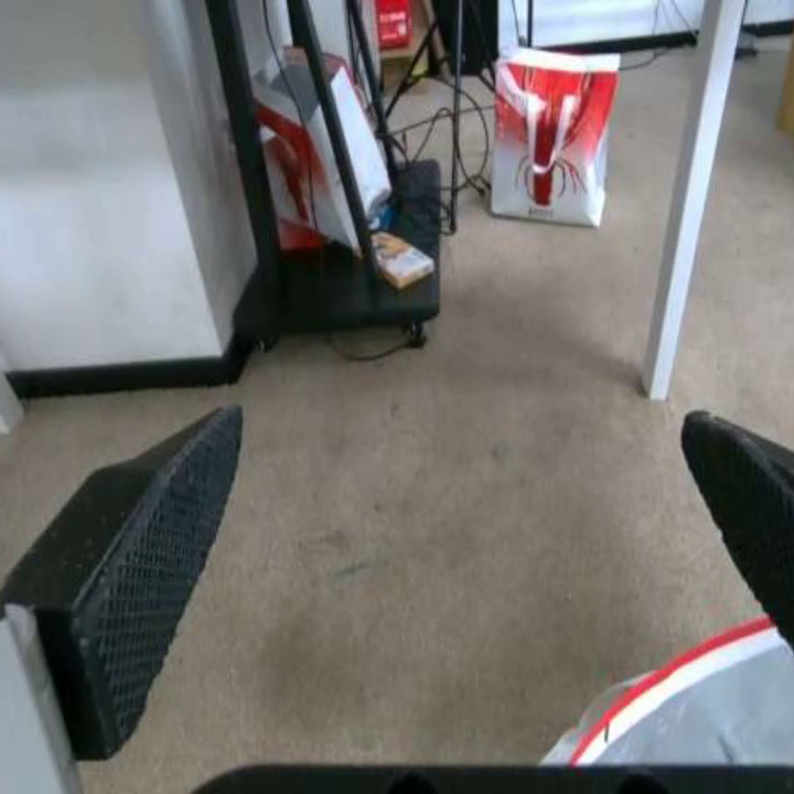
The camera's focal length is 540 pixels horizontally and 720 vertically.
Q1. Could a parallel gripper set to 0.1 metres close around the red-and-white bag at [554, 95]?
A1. Nope.

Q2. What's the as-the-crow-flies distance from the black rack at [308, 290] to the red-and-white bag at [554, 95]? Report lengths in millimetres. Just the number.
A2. 674

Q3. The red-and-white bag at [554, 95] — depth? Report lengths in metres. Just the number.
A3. 1.242

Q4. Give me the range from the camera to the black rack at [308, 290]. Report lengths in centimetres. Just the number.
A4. 109.3

